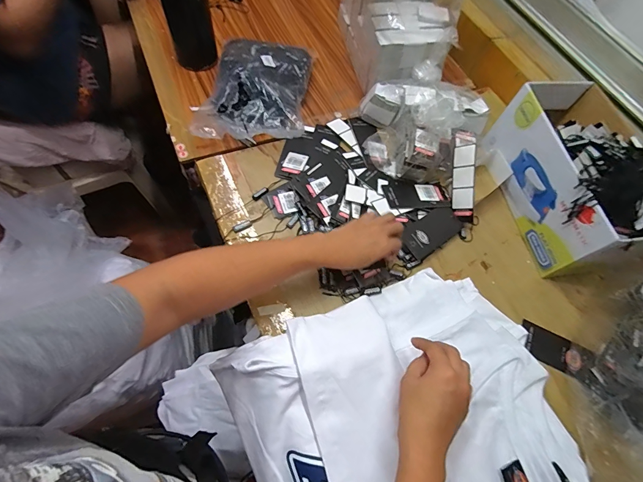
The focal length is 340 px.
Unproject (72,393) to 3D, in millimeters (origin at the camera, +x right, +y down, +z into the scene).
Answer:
(-171, 104, 236)

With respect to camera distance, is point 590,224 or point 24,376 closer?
point 24,376

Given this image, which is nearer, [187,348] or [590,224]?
[590,224]

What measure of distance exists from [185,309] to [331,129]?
409mm

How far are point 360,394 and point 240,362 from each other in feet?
0.463

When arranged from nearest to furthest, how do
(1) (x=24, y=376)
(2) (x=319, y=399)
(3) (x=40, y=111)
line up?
1. (1) (x=24, y=376)
2. (2) (x=319, y=399)
3. (3) (x=40, y=111)

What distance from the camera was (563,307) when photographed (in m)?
0.510

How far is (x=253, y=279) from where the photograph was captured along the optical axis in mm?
375

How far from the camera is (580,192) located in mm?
450

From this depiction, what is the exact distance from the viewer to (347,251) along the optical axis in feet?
1.376

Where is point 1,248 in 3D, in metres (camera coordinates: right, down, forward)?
(-0.750, 0.016, 0.806)

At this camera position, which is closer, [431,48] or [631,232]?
[631,232]

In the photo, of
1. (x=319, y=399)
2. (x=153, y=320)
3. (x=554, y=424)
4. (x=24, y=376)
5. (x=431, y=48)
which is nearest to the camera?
(x=24, y=376)

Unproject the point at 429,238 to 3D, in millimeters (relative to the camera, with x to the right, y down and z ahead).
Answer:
(163, -4, 520)

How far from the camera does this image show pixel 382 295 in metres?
0.477

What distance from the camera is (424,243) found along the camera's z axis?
0.513m

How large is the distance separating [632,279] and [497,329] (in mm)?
239

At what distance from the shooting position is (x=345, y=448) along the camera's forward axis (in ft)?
1.230

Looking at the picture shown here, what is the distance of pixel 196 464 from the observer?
0.411 m

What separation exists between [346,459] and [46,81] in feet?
3.153

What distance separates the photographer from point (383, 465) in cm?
36.8

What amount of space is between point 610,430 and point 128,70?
1108 mm

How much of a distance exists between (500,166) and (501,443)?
418 mm
